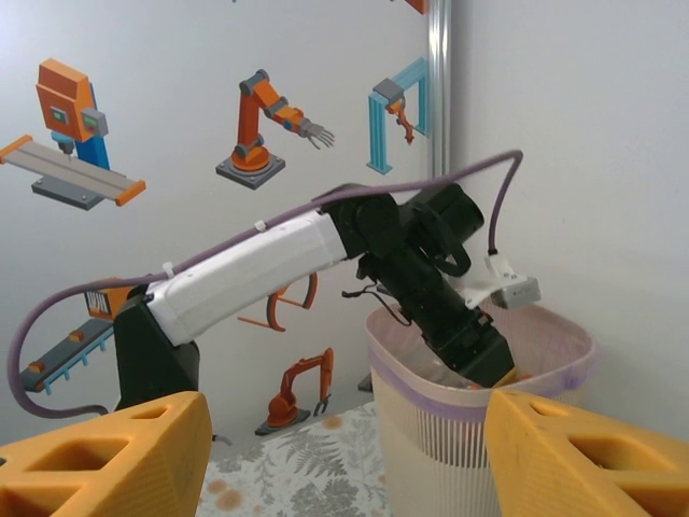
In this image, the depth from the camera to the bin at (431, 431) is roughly 0.454 m.
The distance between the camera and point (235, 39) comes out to 0.685 m.
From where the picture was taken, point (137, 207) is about 0.680 m away.
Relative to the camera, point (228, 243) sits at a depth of 0.400 m.
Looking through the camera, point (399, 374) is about 0.465 m away.
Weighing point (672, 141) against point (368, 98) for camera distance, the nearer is point (672, 141).
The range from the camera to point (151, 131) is 0.663 m.
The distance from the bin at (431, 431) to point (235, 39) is 0.648 m.
